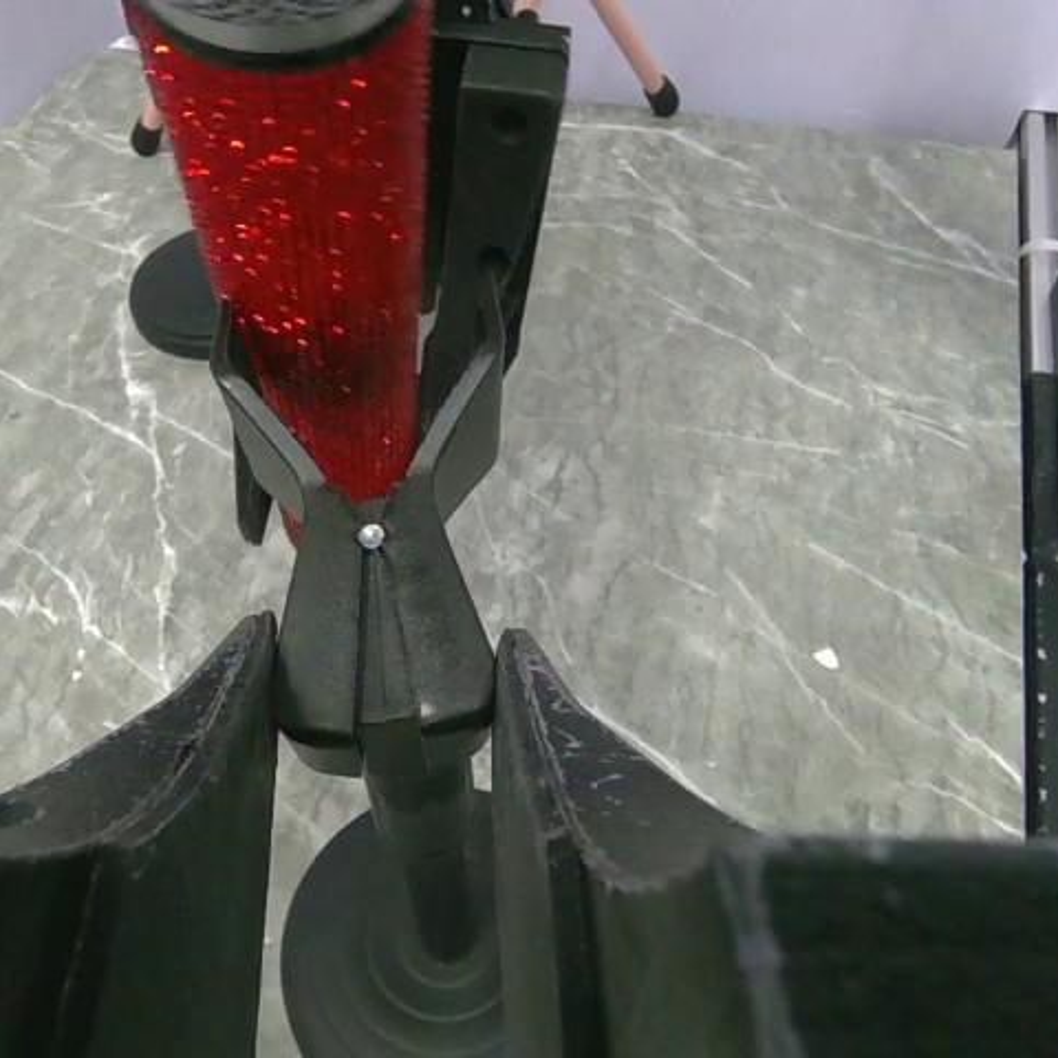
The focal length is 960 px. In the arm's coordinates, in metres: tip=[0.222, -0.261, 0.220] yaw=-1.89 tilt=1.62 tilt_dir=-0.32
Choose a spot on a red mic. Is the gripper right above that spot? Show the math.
Red mic: at (285, 78)
Going straight down, the gripper lands at: (397, 646)
Gap right in the picture ≈ -0.007 m
Gap up in the picture ≈ 0.039 m
Picture right, in the arm's axes = (cos(yaw), sin(yaw)) = (cos(-1.89), sin(-1.89)) = (-0.314, -0.949)
Picture up, in the arm's axes = (-sin(yaw), cos(yaw)) = (0.949, -0.314)
Move = gap right × picture right + gap up × picture up = -0.007 × (-0.314, -0.949) + 0.039 × (0.949, -0.314) = (0.039, -0.006) m
New position = tip + move = (0.222, -0.261) + (0.039, -0.006) = (0.261, -0.267) m
Distance to move = √(0.039² + (-0.006)²) = 0.039 m
Lined up (within 0.02 m)? 0.039 ≥ 0.02, so no
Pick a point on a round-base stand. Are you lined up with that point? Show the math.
Round-base stand: at (378, 1001)
Going straight down, the gripper lands at: (397, 646)
Gap right in the picture ≈ -0.029 m
Gap up in the picture ≈ 0.001 m
Picture right, in the arm's axes = (cos(yaw), sin(yaw)) = (cos(-1.89), sin(-1.89)) = (-0.314, -0.949)
Picture up, in the arm's axes = (-sin(yaw), cos(yaw)) = (0.949, -0.314)
Move = gap right × picture right + gap up × picture up = -0.029 × (-0.314, -0.949) + 0.001 × (0.949, -0.314) = (0.010, 0.027) m
New position = tip + move = (0.222, -0.261) + (0.010, 0.027) = (0.232, -0.234) m
Distance to move = √(0.010² + 0.027²) = 0.029 m
Lined up (within 0.02 m)? 0.029 ≥ 0.02, so no
